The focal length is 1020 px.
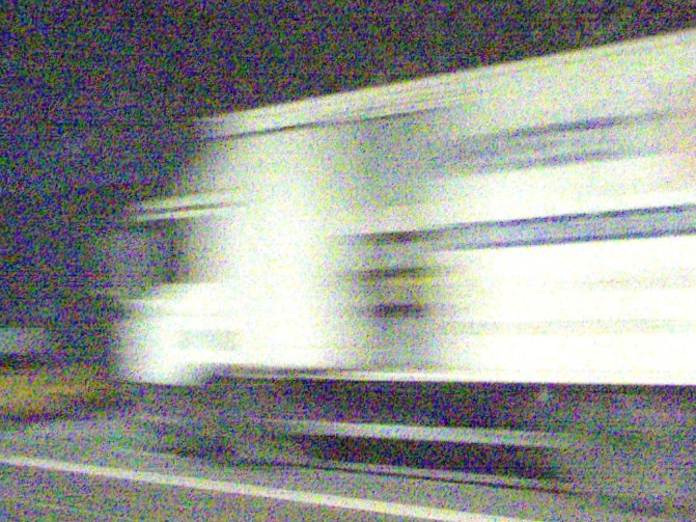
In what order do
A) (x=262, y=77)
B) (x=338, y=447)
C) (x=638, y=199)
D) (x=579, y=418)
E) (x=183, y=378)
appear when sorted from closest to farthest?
(x=638, y=199) < (x=579, y=418) < (x=183, y=378) < (x=338, y=447) < (x=262, y=77)

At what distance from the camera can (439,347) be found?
7.77m

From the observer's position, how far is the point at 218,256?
31.4 feet

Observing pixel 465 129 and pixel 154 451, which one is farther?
pixel 154 451

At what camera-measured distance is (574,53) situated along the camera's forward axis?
22.6ft

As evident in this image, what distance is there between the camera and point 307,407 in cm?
899

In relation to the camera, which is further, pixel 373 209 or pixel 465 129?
pixel 373 209

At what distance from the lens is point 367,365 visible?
824 centimetres

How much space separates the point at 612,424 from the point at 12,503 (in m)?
4.55

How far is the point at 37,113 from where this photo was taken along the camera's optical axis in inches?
638

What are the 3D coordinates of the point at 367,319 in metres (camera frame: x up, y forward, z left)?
(-0.45, 8.26, -0.18)

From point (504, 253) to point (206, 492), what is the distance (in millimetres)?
3017

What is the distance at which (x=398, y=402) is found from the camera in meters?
9.11

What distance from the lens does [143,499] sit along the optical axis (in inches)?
318

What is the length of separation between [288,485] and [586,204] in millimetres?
3409

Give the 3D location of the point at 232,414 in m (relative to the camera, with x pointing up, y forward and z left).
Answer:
(-1.36, 9.58, 1.02)

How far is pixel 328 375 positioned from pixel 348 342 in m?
0.39

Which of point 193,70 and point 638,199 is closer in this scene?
point 638,199

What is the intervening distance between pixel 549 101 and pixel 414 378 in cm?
232

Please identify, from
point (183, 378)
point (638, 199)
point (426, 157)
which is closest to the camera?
point (638, 199)

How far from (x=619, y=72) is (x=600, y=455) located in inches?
101

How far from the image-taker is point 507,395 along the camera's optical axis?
835 cm

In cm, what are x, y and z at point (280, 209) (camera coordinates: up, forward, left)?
(41, 867, 53)
